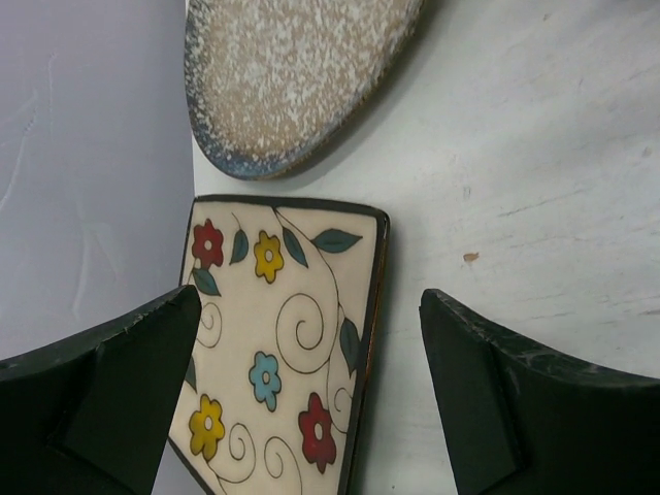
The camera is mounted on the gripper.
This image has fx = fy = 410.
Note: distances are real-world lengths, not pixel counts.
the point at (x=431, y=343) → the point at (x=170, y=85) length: 43cm.
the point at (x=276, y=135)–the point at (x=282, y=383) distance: 16cm.
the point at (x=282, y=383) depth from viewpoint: 25cm.
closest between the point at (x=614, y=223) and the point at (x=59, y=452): The point at (x=59, y=452).
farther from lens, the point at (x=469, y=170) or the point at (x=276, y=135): The point at (x=276, y=135).
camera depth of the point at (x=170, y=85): 44cm.
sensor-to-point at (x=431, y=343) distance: 13cm.
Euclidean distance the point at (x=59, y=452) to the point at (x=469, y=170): 17cm.
